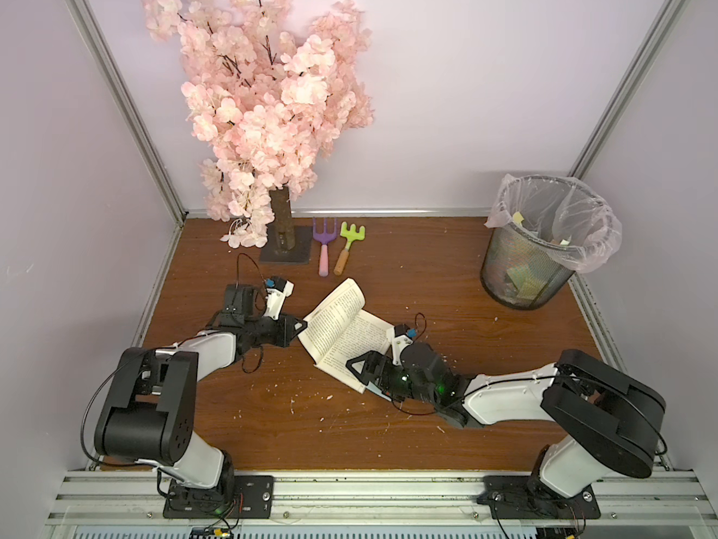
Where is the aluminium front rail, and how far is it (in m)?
(358, 498), 0.763 m
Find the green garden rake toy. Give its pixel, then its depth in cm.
(350, 234), 118.4 cm
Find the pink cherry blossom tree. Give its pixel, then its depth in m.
(264, 102), 0.688 m
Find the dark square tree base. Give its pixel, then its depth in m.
(300, 252), 1.146 m
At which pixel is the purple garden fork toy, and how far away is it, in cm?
(324, 238), 116.9 cm
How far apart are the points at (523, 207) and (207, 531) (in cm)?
97.2
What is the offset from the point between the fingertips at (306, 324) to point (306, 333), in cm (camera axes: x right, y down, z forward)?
0.1, 2.0, -0.9
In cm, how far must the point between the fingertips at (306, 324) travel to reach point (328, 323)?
5.2
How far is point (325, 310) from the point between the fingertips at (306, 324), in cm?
5.5
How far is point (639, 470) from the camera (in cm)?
43.9
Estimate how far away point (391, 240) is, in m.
1.182
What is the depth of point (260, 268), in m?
1.122
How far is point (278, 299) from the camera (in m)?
0.863
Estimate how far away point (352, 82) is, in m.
0.927
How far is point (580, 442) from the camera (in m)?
0.473
